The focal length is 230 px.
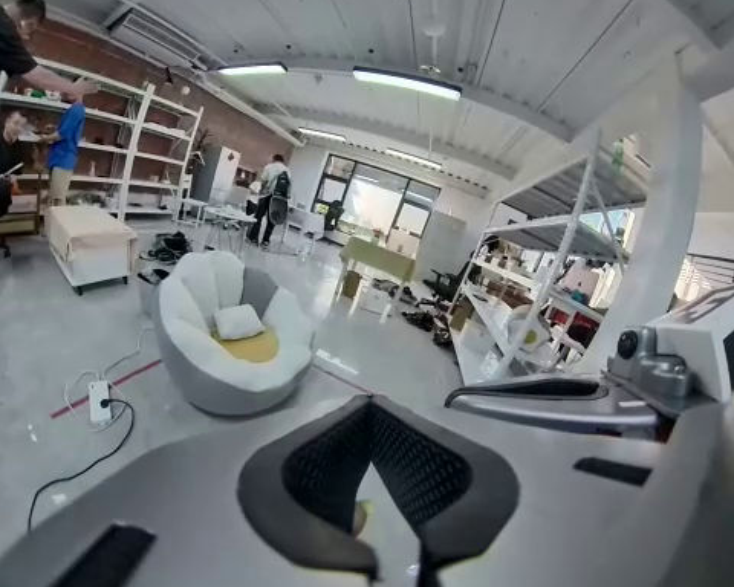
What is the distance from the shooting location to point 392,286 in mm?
3710

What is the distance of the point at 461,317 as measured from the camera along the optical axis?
2511 millimetres

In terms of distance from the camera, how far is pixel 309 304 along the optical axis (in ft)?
7.597

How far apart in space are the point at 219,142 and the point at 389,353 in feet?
17.383

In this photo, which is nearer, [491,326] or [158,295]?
[158,295]

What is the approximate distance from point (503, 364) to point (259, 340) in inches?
53.23

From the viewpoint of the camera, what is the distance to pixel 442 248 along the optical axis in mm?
5377

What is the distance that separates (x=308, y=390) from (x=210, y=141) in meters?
5.162

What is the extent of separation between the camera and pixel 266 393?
881 millimetres

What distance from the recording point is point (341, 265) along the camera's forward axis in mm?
4456

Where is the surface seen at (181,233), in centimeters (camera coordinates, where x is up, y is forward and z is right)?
(70.9, 226.9, -222.0)

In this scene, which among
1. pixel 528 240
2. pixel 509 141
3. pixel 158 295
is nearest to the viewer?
pixel 158 295

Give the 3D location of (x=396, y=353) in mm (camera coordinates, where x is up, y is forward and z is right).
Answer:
(-534, 1994, 262)

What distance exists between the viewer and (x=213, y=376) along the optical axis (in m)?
0.727

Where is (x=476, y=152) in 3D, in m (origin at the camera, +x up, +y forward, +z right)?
(2.596, 3.608, 2.020)

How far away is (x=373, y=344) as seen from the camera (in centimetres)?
201.2

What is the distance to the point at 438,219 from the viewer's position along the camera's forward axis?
5253 millimetres

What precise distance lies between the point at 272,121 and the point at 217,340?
19.476 feet

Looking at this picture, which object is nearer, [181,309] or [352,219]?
[181,309]

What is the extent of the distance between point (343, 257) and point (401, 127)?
3.063 metres

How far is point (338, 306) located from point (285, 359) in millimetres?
1473

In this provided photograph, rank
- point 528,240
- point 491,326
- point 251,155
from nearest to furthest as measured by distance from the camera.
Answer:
1. point 491,326
2. point 528,240
3. point 251,155

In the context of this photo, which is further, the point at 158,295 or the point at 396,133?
the point at 396,133
